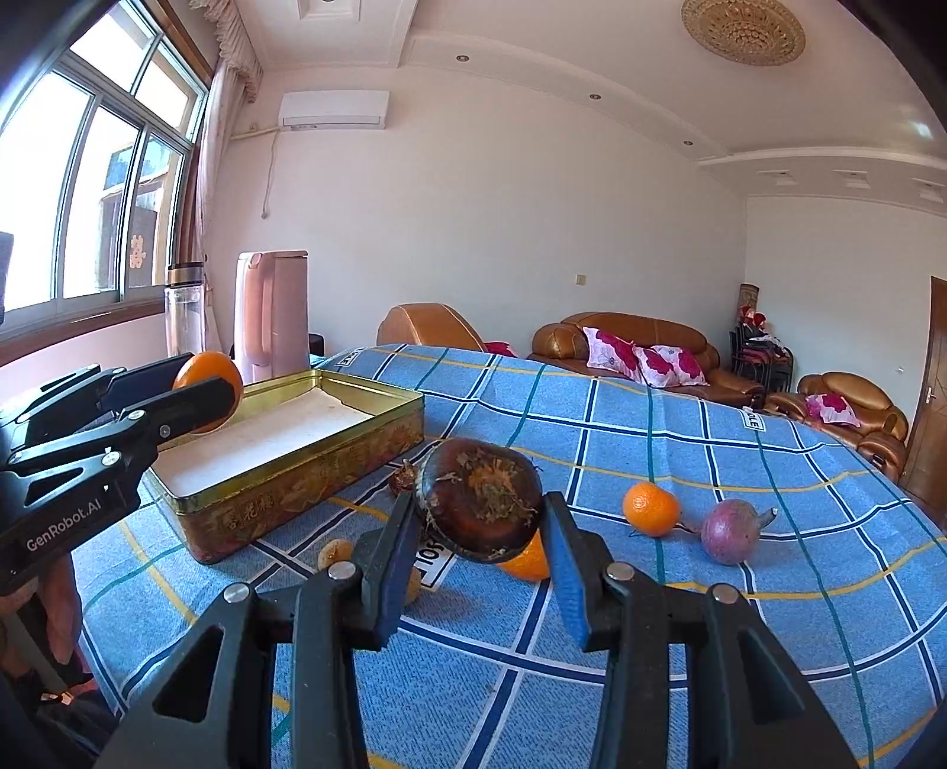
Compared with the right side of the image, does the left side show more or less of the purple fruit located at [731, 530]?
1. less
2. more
1
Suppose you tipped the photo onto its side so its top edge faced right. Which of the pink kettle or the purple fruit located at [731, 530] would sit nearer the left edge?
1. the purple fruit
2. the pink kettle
1
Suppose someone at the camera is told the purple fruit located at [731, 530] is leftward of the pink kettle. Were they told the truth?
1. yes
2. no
2
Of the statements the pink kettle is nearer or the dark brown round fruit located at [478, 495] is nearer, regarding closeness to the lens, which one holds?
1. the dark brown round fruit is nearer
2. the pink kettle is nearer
1
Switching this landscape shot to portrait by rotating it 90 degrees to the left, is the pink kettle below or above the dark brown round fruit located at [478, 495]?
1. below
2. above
1
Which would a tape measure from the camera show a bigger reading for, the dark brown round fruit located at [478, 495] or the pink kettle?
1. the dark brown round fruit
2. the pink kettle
2
